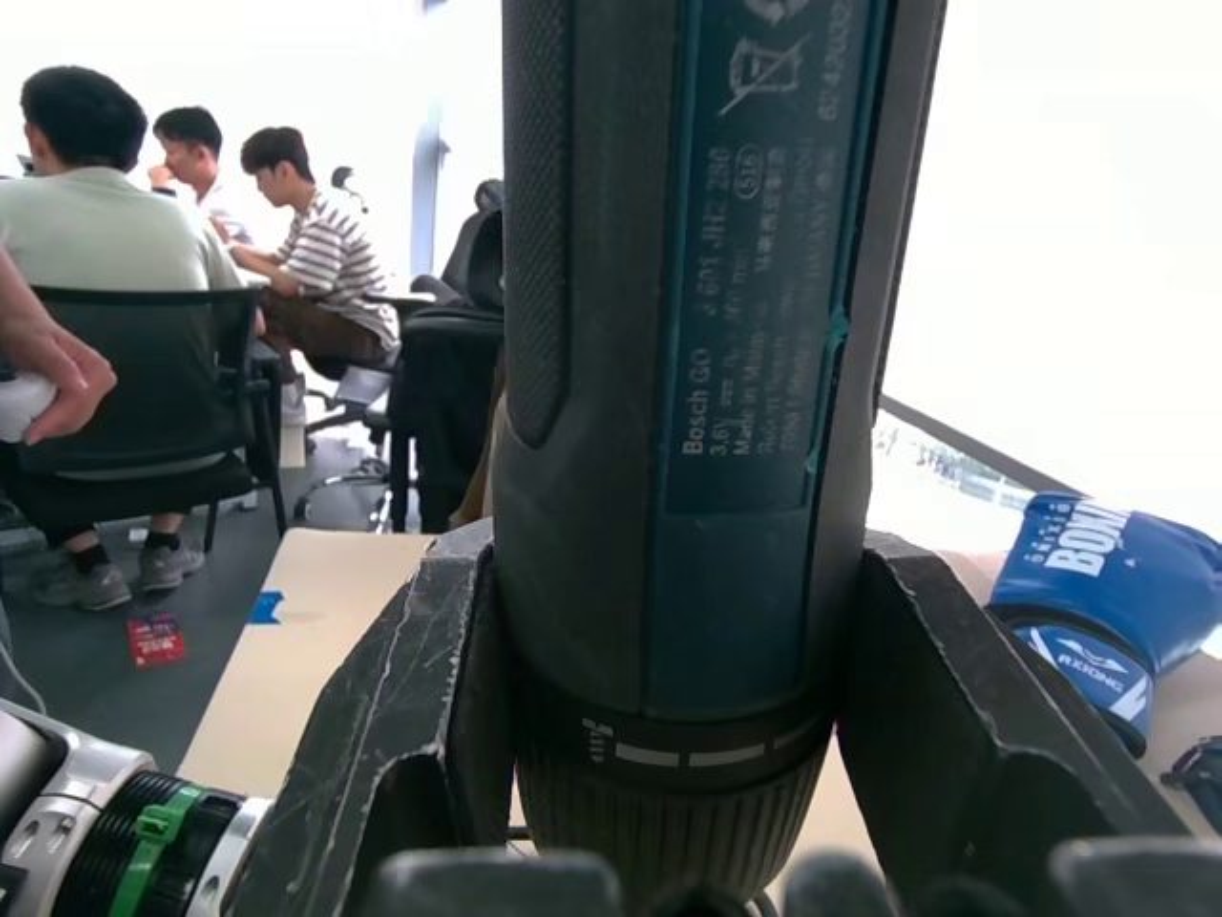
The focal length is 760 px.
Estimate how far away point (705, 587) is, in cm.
6.5
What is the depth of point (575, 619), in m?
0.068
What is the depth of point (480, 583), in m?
0.073
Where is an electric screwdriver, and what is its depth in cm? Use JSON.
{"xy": [707, 247], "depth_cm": 5.6}
